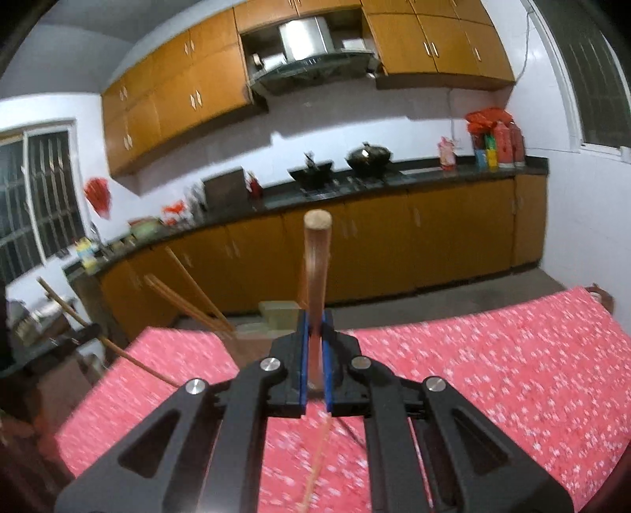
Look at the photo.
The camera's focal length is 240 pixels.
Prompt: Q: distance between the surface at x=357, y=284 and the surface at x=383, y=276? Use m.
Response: 0.17 metres

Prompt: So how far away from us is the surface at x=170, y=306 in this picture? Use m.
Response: 1.74 metres

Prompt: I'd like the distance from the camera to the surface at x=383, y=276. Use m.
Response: 1.48 metres

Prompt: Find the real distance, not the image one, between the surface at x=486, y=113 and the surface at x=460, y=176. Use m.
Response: 0.84 metres

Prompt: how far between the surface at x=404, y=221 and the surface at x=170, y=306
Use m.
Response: 1.87 metres

